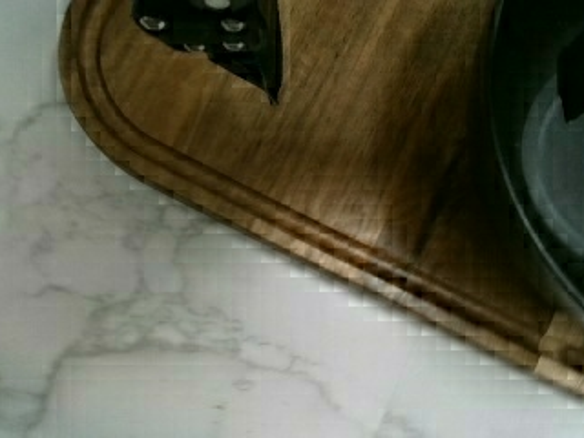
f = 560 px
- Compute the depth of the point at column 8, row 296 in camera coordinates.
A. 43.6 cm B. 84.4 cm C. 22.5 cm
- C.
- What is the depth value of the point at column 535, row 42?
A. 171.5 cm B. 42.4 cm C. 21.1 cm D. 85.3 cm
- C.
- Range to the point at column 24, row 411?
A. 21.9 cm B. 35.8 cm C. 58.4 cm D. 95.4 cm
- A.
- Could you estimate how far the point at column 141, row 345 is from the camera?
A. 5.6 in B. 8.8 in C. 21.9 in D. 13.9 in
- B.
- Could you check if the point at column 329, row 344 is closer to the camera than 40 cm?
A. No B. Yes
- B.
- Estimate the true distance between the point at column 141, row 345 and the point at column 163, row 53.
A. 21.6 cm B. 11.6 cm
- B.
